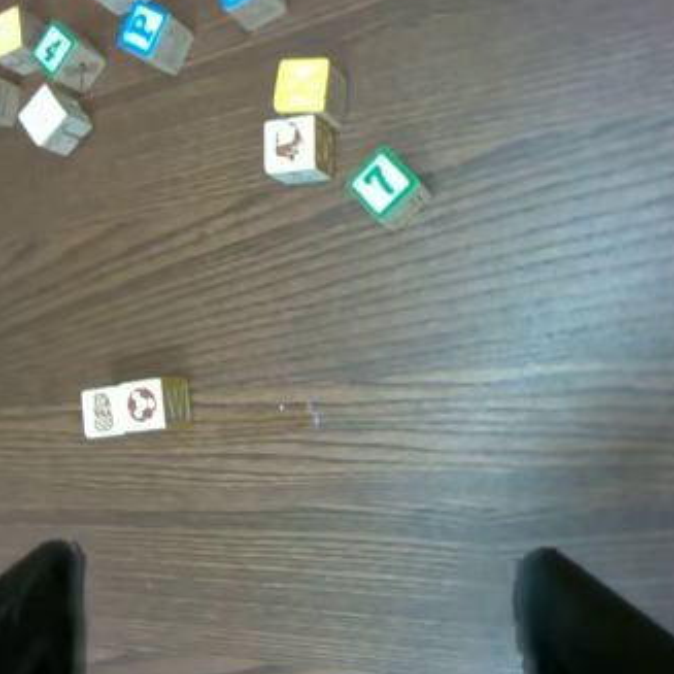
the pale wooden cube at pixel (295, 139) width across ... 3.8cm
the pale wooden cube at pixel (295, 139) depth ... 36.8cm
